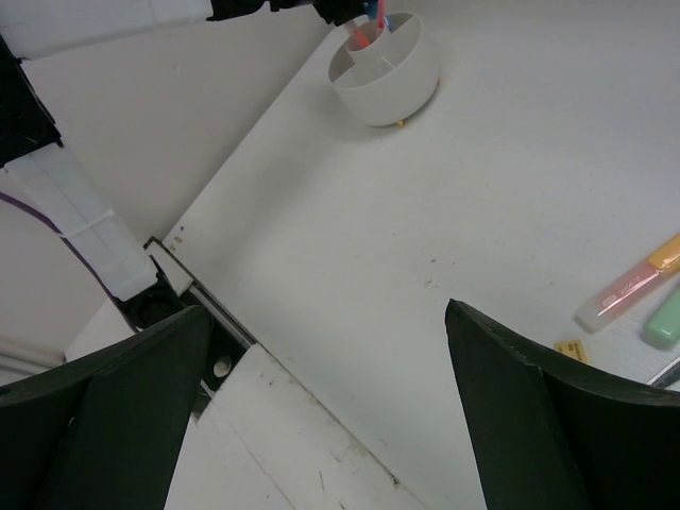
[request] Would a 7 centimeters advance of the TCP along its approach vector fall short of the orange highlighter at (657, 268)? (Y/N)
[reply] Y.
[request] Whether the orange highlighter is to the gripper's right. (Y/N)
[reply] Y.
